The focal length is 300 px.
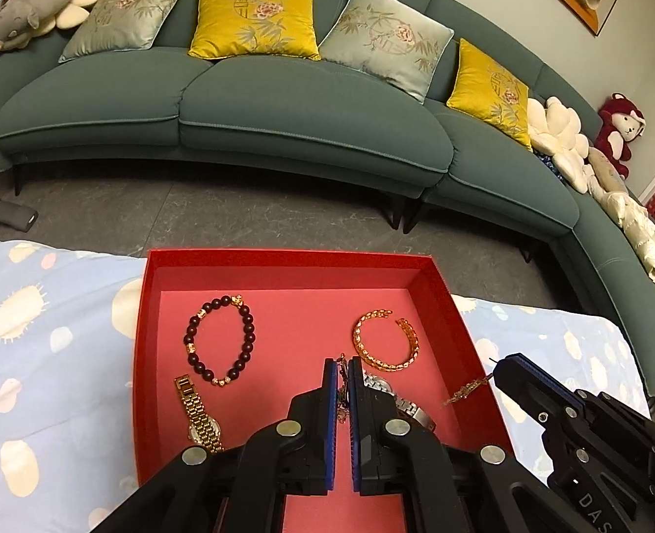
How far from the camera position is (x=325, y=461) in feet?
0.223

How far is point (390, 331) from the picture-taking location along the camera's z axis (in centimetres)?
25.9

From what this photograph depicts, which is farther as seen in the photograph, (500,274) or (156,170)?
(500,274)

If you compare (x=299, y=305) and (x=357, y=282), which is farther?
(x=357, y=282)

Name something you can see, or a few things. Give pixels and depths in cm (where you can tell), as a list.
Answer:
- dark bead bracelet (220, 339)
- long teal sofa (293, 106): 62.1 cm
- gold watch (197, 413): 16.4 cm
- red tray (289, 263): 23.2 cm
- gold cuff bracelet (385, 341)
- silver watch (406, 405)

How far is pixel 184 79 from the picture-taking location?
0.578m

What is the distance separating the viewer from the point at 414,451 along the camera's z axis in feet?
0.212

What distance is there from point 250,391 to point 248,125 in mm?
589

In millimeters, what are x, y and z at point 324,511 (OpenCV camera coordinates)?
(-5, 158, 150)

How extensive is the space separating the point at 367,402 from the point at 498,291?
42.40 inches

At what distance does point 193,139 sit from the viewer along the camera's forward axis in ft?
2.044

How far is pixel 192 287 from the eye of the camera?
0.733 feet

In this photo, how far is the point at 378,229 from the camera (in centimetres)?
98.7

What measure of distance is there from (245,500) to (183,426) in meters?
0.146

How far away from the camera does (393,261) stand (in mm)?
258

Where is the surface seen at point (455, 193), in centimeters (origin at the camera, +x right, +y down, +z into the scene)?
(36.3, -21.4, 80.2)

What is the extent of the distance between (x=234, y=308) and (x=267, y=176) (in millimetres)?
851

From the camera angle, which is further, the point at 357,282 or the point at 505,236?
the point at 505,236
